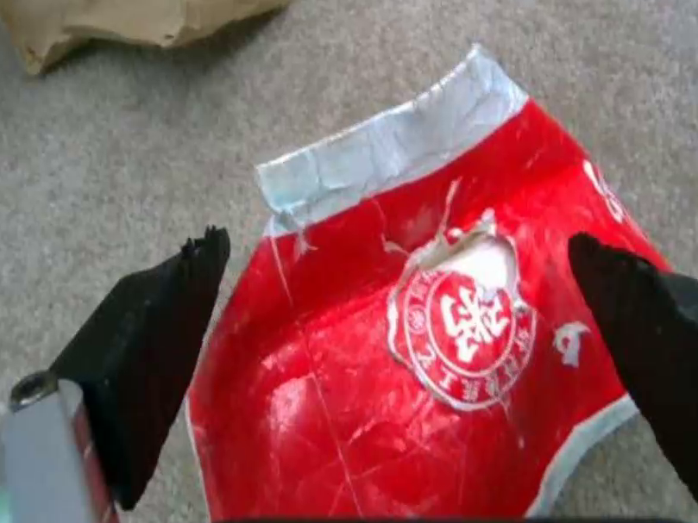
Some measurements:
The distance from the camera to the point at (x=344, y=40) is 0.23 m.
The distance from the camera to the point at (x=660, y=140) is 0.18 m.
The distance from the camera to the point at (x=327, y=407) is 0.12 m.
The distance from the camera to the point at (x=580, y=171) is 0.14 m.
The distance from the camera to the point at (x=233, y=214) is 0.19 m.
